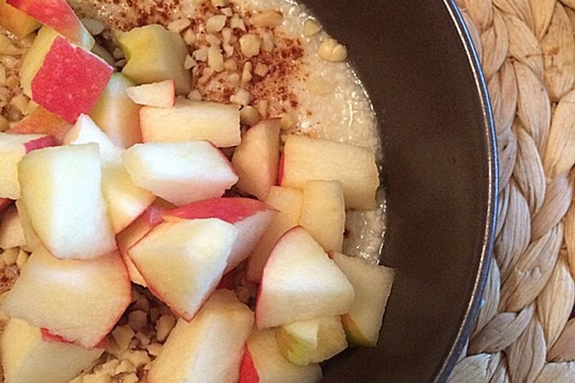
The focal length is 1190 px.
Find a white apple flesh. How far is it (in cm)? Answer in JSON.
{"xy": [67, 201], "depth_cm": 25.2}
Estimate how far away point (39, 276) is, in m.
0.257
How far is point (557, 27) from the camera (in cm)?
28.9
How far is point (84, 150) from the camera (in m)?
0.255
